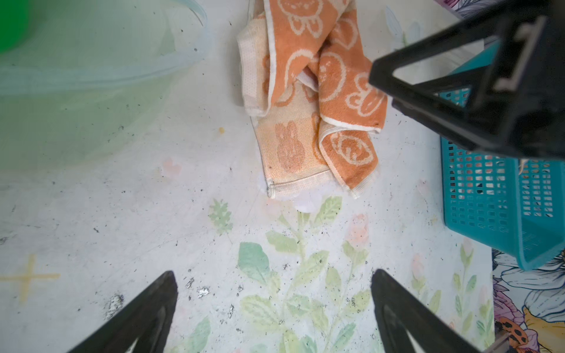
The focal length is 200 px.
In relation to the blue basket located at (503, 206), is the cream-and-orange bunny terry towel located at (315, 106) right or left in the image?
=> left
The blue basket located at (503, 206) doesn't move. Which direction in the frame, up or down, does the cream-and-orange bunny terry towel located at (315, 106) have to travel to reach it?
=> down
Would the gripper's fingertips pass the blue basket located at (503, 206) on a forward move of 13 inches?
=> yes
